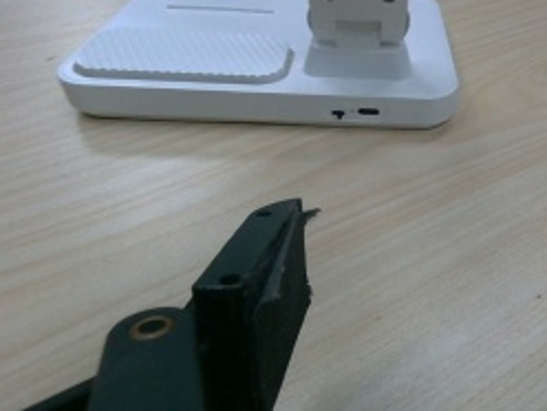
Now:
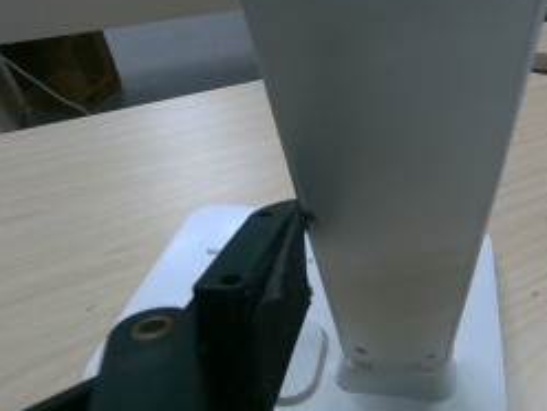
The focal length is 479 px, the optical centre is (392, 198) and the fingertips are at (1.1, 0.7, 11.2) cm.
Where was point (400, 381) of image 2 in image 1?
[362, 58]
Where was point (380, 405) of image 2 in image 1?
[345, 83]
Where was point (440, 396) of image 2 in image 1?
[398, 76]
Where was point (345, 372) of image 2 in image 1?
[311, 56]
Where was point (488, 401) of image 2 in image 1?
[441, 79]
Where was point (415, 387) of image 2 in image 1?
[376, 67]
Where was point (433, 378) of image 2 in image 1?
[392, 55]
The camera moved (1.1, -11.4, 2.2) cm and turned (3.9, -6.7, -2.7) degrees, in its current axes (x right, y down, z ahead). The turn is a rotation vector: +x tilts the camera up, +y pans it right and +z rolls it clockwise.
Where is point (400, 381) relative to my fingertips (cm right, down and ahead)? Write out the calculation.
Match in image 1: (362, 58)
Lens distortion: small
Without the rotation = (362, 58) rotated by (-3.9, 6.7, 2.7) degrees = (424, 93)
Shift in y = 93 - 381 = -288 px
Pixels from centre = 93 - 198 = -105 px
Depth = (focal length * move down - pixels from centre * move ahead) / shift = (479 * (-11.4) - (-105) * 2.2) / (-288) = (-5460.6 - (-231)) / (-288) = -5229.6 / (-288) = 18.2 cm
Right of the camera = (x - centre x) * depth / focal length = (400 - 392) * 18.2 / 479 = 0.3 cm
Down from the camera = (y - centre y) * depth / focal length = (381 - 198) * 18.2 / 479 = 7.0 cm
Offset = (right, down, depth) - fingertips = (0.3, 7.0, 18.2) - (1.1, 0.7, 11.2) = (-0.8, 6.3, 7.0) cm
Between the fingers? no
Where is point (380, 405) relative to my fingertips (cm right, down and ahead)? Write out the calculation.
Match in image 1: (345, 83)
Lens distortion: small
Without the rotation = (345, 83) rotated by (-3.9, 6.7, 2.7) degrees = (406, 117)
Shift in y = 117 - 405 = -288 px
Pixels from centre = 117 - 198 = -81 px
Depth = (focal length * move down - pixels from centre * move ahead) / shift = (479 * (-11.4) - (-81) * 2.2) / (-288) = (-5460.6 - (-178.2)) / (-288) = -5282.4 / (-288) = 18.3 cm
Right of the camera = (x - centre x) * depth / focal length = (380 - 392) * 18.3 / 479 = -0.5 cm
Down from the camera = (y - centre y) * depth / focal length = (405 - 198) * 18.3 / 479 = 7.9 cm
Offset = (right, down, depth) - fingertips = (-0.5, 7.9, 18.3) - (1.1, 0.7, 11.2) = (-1.6, 7.2, 7.1) cm
Between the fingers? no
